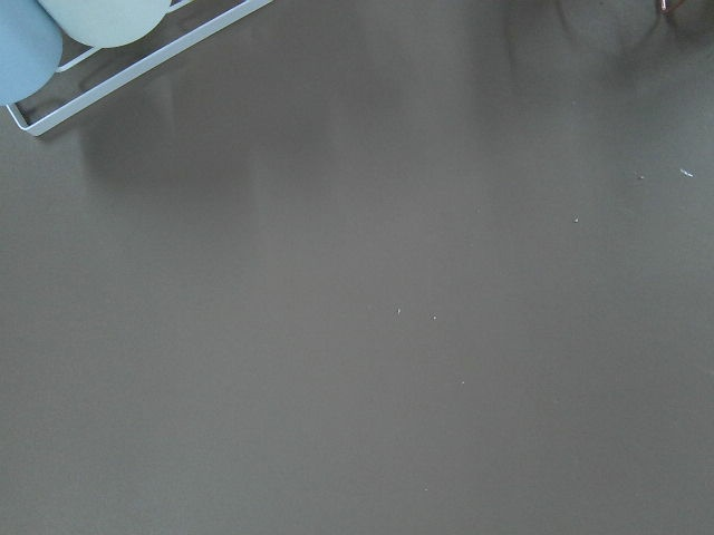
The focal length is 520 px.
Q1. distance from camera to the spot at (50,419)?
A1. I'd say 36.8 centimeters.

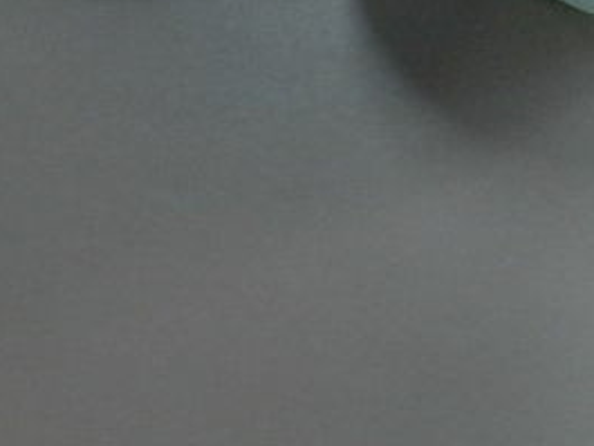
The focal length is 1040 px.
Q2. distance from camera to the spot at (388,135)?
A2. I'd say 30.5 centimeters.

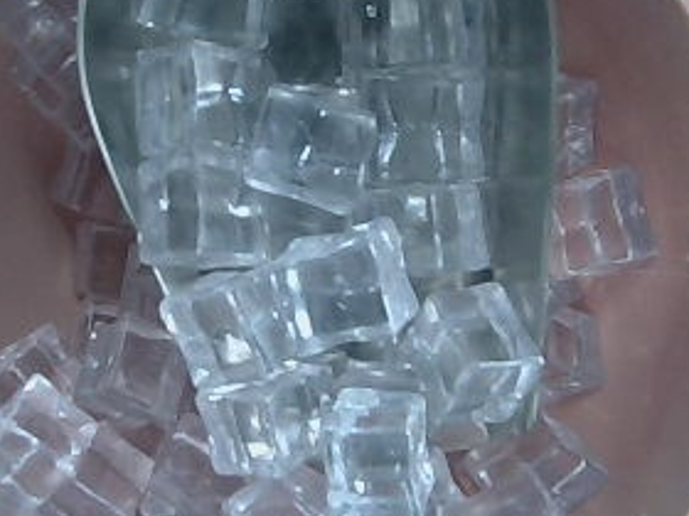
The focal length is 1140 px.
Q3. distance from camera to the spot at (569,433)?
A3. I'd say 29.1 centimeters.

